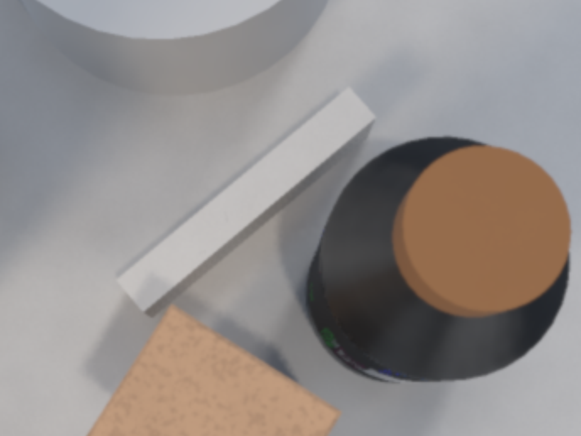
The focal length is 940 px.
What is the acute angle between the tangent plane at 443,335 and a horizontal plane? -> 60 degrees
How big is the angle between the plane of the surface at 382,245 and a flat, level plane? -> 60 degrees
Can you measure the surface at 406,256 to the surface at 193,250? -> 105 millimeters
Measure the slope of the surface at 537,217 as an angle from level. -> 0 degrees
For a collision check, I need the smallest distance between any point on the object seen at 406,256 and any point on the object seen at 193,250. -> 15 millimeters
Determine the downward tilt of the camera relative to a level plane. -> 79 degrees
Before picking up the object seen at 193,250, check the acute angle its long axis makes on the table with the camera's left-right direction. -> 41 degrees
